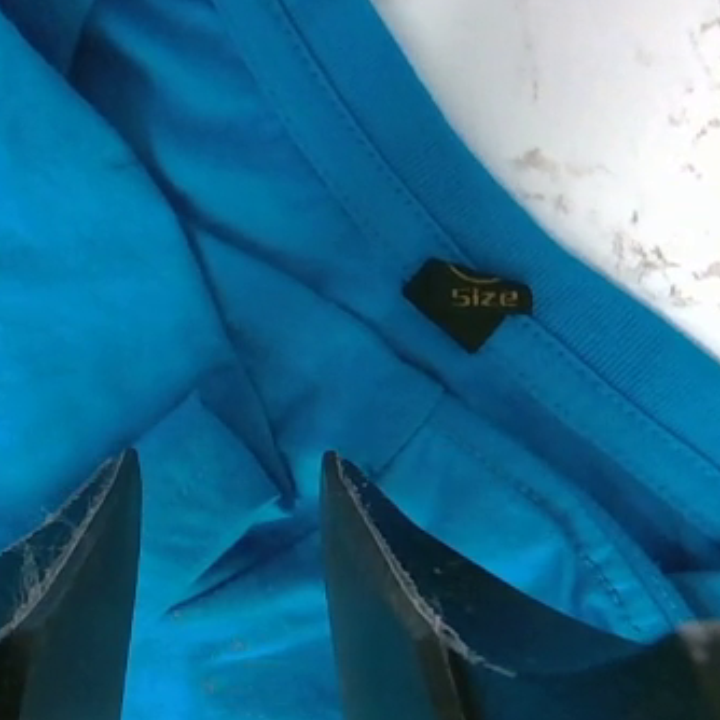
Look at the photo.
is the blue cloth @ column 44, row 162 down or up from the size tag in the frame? Up.
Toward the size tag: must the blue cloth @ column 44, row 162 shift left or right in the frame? Right.
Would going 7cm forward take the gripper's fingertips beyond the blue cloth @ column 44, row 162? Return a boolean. True
